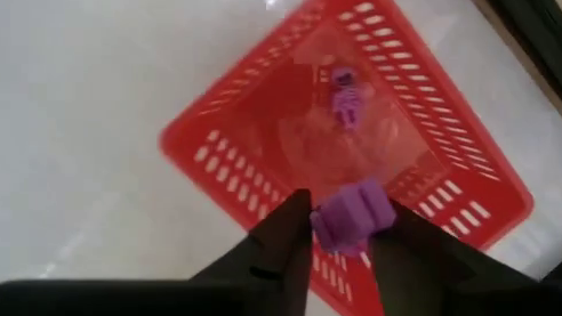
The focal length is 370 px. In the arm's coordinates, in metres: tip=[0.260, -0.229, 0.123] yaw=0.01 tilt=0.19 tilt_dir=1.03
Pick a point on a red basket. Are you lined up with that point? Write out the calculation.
Red basket: pixel (235, 124)
Spot straight below the gripper: (339, 206)
Offset right in the picture ≈ -0.038 m
Offset up in the picture ≈ 0.007 m
Picture right, in the arm's axes = (cos(yaw), sin(yaw)) = (cos(0.01), sin(0.01)) = (1.000, 0.010)
Picture up, in the arm's axes = (-sin(yaw), cos(yaw)) = (-0.010, 1.000)
Move = offset right × picture right + offset up × picture up = -0.038 × (1.000, 0.010) + 0.007 × (-0.010, 1.000) = (-0.038, 0.007) m
Goal = tip + move = (0.260, -0.229) + (-0.038, 0.007) = (0.222, -0.222) m
Length of the move = √((-0.038)² + 0.007²) = 0.039 m
Lined up (within 0.02 m)? 0.039 ≥ 0.02, so no
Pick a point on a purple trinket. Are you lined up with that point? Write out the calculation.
Purple trinket: pixel (351, 216)
Spot straight below the gripper: (339, 206)
Offset right in the picture ≈ -0.002 m
Offset up in the picture ≈ 0.007 m (measured parallel to the ground, though from here the point appears below the landing spot)
Picture right, in the arm's axes = (cos(yaw), sin(yaw)) = (cos(0.01), sin(0.01)) = (1.000, 0.010)
Picture up, in the arm's axes = (-sin(yaw), cos(yaw)) = (-0.010, 1.000)
Move = offset right × picture right + offset up × picture up = -0.002 × (1.000, 0.010) + 0.007 × (-0.010, 1.000) = (-0.002, 0.007) m
Goal = tip + move = (0.260, -0.229) + (-0.002, 0.007) = (0.258, -0.222) m
Length of the move = √((-0.002)² + 0.007²) = 0.007 m
Lined up (within 0.02 m)? 0.007 < 0.02, so yes
